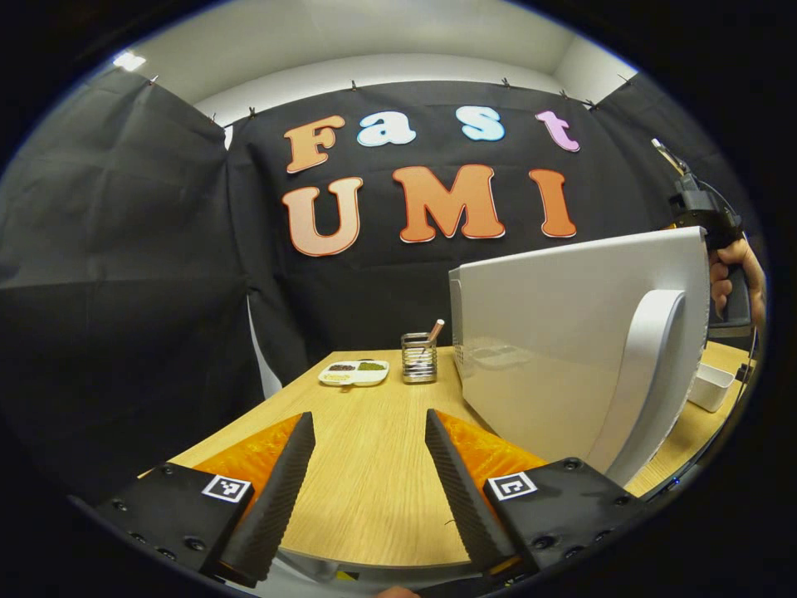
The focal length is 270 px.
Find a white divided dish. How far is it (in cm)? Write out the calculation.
Pixel: (354, 376)
Endpoints: (320, 372), (388, 372)
Apparent size = 388 - 320 = 68 px
Physical size ≈ 16.9 cm
Depth = focal length · physical size / apparent size = 270 · 16.9 / 68 = 67.1 cm
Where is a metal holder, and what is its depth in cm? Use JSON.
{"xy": [418, 350], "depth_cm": 59.5}
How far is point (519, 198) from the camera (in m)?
0.759
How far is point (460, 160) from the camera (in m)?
0.796
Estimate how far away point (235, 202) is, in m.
0.944
